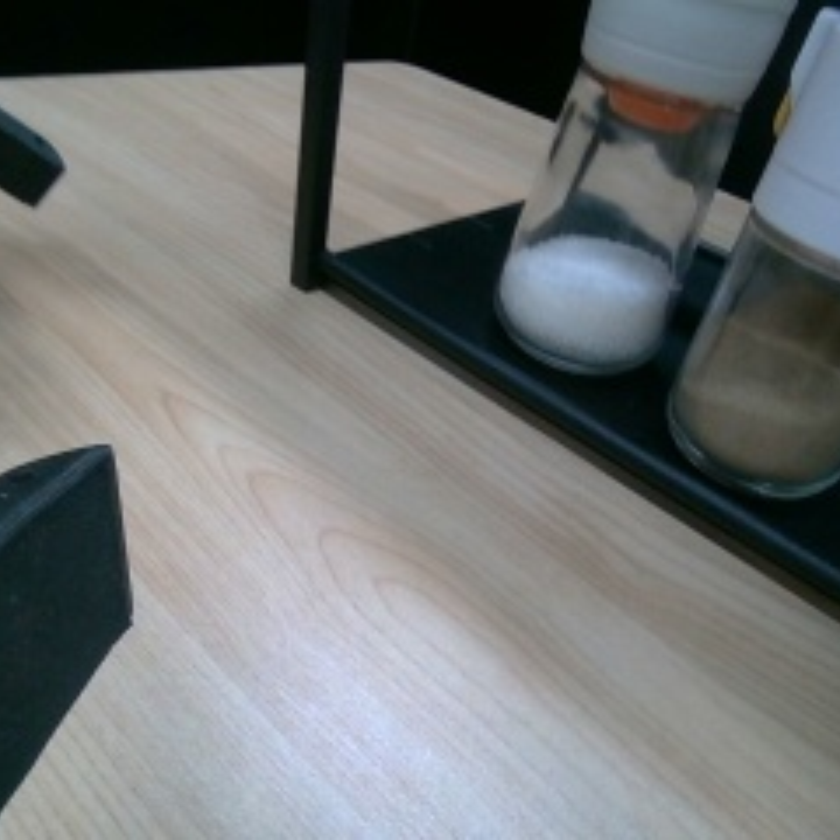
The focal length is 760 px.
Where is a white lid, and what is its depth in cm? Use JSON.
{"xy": [687, 47], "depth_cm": 21.1}
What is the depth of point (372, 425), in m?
0.251
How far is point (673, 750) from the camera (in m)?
0.173
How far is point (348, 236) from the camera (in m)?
0.366
